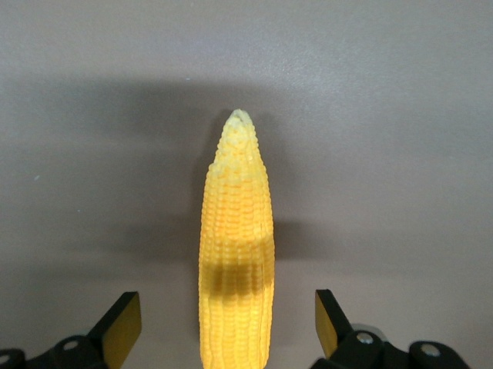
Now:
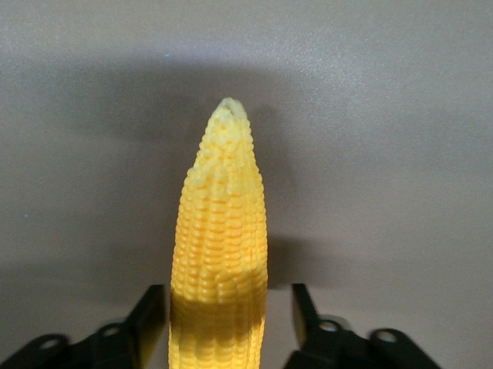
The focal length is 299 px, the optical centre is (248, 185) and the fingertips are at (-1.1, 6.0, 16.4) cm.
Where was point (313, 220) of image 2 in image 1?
[309, 202]
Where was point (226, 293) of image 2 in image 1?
[243, 256]
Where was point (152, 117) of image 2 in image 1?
[177, 126]
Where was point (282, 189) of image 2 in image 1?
[281, 178]
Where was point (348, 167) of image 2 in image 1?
[333, 158]
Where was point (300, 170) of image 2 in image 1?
[295, 162]
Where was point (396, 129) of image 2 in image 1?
[369, 126]
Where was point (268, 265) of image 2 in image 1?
[274, 238]
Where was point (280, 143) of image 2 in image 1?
[278, 141]
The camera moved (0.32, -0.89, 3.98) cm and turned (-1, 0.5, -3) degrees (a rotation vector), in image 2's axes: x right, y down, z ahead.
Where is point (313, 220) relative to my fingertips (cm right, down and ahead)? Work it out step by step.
Match in image 1: (309, 202)
Lens distortion: small
With the camera's turn undone = (309, 202) rotated by (1, -0.5, 3) degrees = (305, 200)
Disparity in y = 200 - 220 = -20 px
Pixels from centre = 200 - 185 = 15 px
Depth = (focal length * move down - pixels from centre * move ahead) / disparity = (299 * (-0.89) - 15 * 3.98) / (-20) = (-266.11 - 59.7) / (-20) = -325.81 / (-20) = 16.3 cm
Right of the camera = (x - centre x) * depth / focal length = (313 - 248) * 16.3 / 299 = 3.5 cm
Down from the camera = (y - centre y) * depth / focal length = (220 - 185) * 16.3 / 299 = 1.9 cm
Offset = (right, down, depth) - fingertips = (3.5, 1.9, 16.3) - (-1.1, 6.0, 16.4) = (4.6, -4.1, -0.1) cm
Between the fingers? no
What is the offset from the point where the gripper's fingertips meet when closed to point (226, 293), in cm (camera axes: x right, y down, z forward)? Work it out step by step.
Match in image 1: (243, 256)
Lens distortion: small
With the camera's turn undone = (243, 256) rotated by (1, -0.5, 3) degrees = (237, 250)
Disparity in y = 250 - 293 = -43 px
Pixels from centre = 250 - 185 = 65 px
Depth = (focal length * move down - pixels from centre * move ahead) / disparity = (299 * (-0.89) - 65 * 3.98) / (-43) = (-266.11 - 258.7) / (-43) = -524.81 / (-43) = 12.2 cm
Right of the camera = (x - centre x) * depth / focal length = (226 - 248) * 12.2 / 299 = -0.9 cm
Down from the camera = (y - centre y) * depth / focal length = (293 - 185) * 12.2 / 299 = 4.4 cm
Offset = (right, down, depth) - fingertips = (-0.9, 4.4, 12.2) - (-1.1, 6.0, 16.4) = (0.2, -1.6, -4.2) cm
Between the fingers? no
